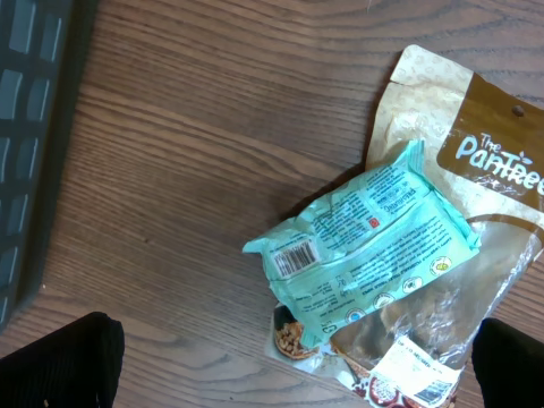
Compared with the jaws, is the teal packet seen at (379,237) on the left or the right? Right
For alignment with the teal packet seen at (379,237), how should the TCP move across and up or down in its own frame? 5.0cm right; 3.9cm down
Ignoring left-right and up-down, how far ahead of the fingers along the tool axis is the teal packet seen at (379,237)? 11.4cm
